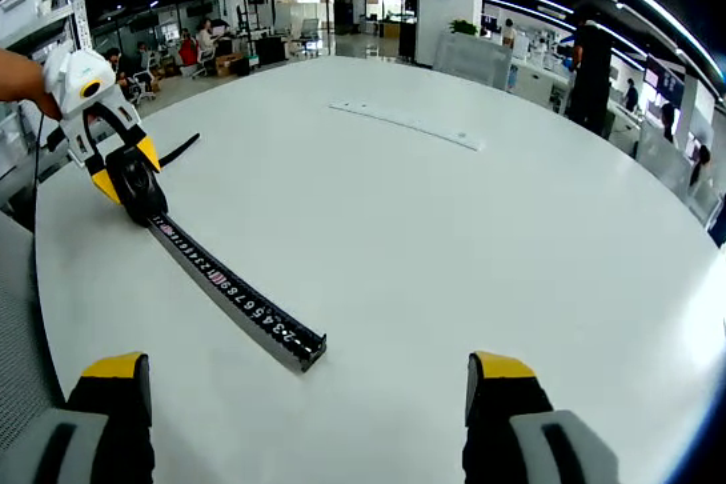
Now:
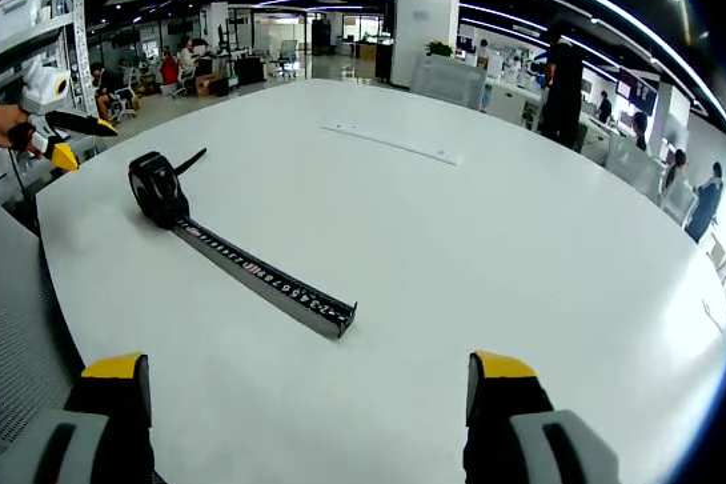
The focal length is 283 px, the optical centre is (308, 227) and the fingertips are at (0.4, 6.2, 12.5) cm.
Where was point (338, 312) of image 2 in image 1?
[305, 342]
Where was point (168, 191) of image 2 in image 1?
[140, 187]
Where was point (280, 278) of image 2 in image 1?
[245, 291]
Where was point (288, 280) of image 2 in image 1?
[253, 295]
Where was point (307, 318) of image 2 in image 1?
[268, 344]
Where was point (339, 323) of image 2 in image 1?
[304, 355]
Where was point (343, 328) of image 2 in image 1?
[311, 360]
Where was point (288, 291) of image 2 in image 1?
[250, 309]
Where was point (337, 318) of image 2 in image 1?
[303, 349]
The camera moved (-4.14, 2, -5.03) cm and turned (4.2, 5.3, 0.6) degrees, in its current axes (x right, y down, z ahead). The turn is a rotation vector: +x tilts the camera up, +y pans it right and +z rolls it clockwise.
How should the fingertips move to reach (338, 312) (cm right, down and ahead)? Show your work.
Same point in image 1: (305, 342)
Lens distortion: small
Without the rotation = (305, 342) rotated by (-4.2, -5.3, -0.6) degrees = (280, 368)
Parallax in x = 280 - 338 = -58 px
Pixels from centre = 280 - 308 = -28 px
Depth = (focal length · move right - pixels from centre · move ahead) / parallax = (283 · (-4.14) - (-28) · (-5.03)) / (-58) = (-1171.62 - 140.84) / (-58) = -1312.46 / (-58) = 22.6 cm
Right of the camera ≈ 2.4 cm
Down from the camera ≈ 7.0 cm
From the fingertips = (right, down, depth) - fingertips = (2.4, 7.0, 22.6) - (0.4, 6.2, 12.5) = (2.0, 0.8, 10.1) cm
Would the fingertips close on that exact spot? no
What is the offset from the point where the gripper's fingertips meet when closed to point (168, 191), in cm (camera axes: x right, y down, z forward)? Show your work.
Same point in image 1: (140, 187)
Lens distortion: too large to triangulate
Depth ≈ 30.3 cm
Right of the camera ≈ -16.6 cm
Down from the camera ≈ -4.3 cm
From the fingertips = (right, down, depth) - fingertips = (-16.6, -4.3, 30.3) - (0.4, 6.2, 12.5) = (-17.0, -10.5, 17.8) cm
Would the fingertips close on that exact spot? no
